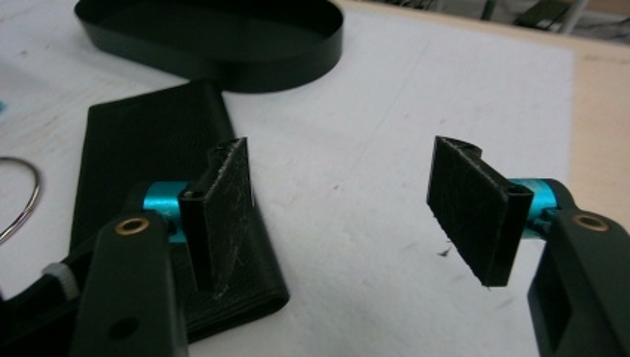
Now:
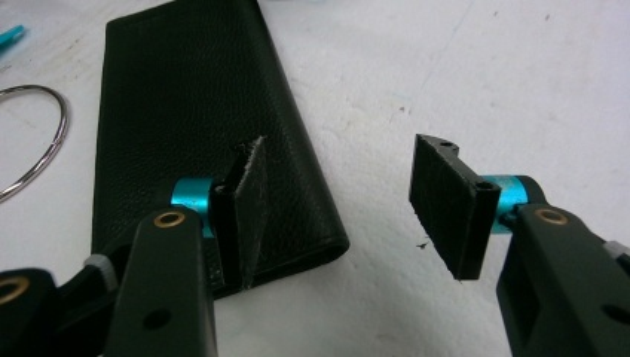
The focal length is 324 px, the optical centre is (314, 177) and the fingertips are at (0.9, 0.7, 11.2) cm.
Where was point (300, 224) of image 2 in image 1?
[250, 277]
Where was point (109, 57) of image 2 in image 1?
[90, 136]
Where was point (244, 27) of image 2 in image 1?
[212, 118]
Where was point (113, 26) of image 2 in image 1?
[96, 110]
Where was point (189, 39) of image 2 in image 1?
[164, 125]
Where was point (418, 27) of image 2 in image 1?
[350, 123]
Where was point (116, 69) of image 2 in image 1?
[96, 146]
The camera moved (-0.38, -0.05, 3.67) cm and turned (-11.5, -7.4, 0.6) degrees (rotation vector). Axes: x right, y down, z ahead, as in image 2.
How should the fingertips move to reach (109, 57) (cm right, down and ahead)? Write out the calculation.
In image 1: (90, 136)
Lens distortion: small
With the camera's turn undone = (90, 136) rotated by (11.5, 7.4, -0.6) degrees = (138, 75)
Parallax in x = 138 - 109 = 29 px
Pixels from centre = 138 - 314 = -176 px
Depth = (focal length * move right - pixels from centre * move ahead) / parallax = (324 * (-0.38) - (-176) * 3.67) / 29 = (-123.12 - (-645.92)) / 29 = 522.8 / 29 = 18.0 cm
Right of the camera ≈ -11.5 cm
Down from the camera ≈ -6.8 cm
Offset = (right, down, depth) - fingertips = (-11.5, -6.8, 18.0) - (0.9, 0.7, 11.2) = (-12.4, -7.5, 6.8) cm
Would closing now pinch that exact spot? no
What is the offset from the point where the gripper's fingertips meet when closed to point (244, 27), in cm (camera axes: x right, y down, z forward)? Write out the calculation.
In image 1: (212, 118)
Lens distortion: small
With the camera's turn undone = (212, 118) rotated by (11.5, 7.4, -0.6) degrees = (251, 51)
Parallax in y = 51 - 27 = 24 px
Pixels from centre = 51 - 177 = -126 px
Depth = (focal length * move down - pixels from centre * move ahead) / parallax = (324 * (-0.05) - (-126) * 3.67) / 24 = (-16.2 - (-462.42)) / 24 = 446.22 / 24 = 18.6 cm
Right of the camera = (x - centre x) * depth / focal length = (244 - 314) * 18.6 / 324 = -4.0 cm
Down from the camera = (y - centre y) * depth / focal length = (27 - 177) * 18.6 / 324 = -8.6 cm
Offset = (right, down, depth) - fingertips = (-4.0, -8.6, 18.6) - (0.9, 0.7, 11.2) = (-4.9, -9.3, 7.4) cm
Would closing now pinch that exact spot? no
